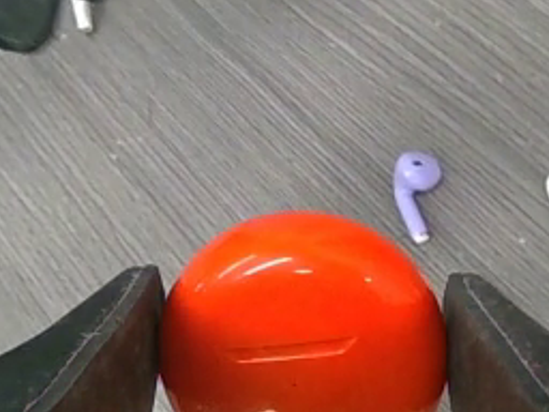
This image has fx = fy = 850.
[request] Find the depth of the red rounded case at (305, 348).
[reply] ~13.1 cm
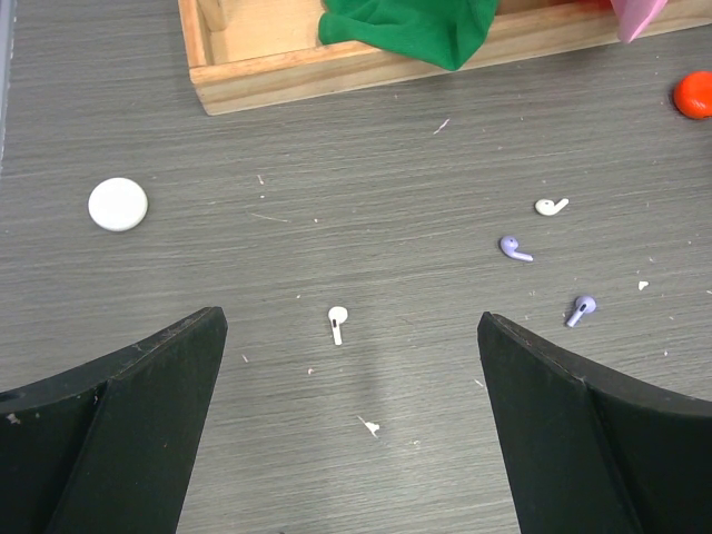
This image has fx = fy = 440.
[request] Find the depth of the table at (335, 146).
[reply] ~42.4 cm
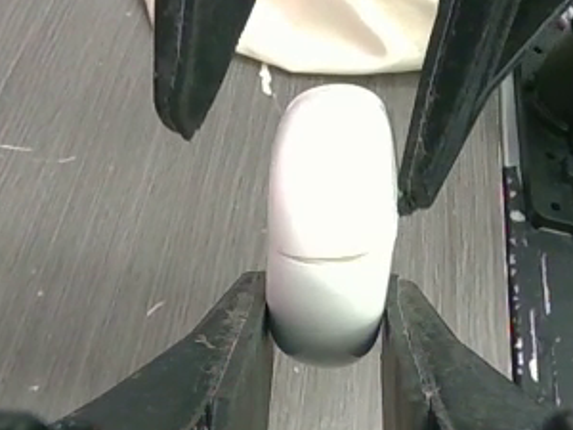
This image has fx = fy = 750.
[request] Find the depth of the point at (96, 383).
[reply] ~32.1 cm
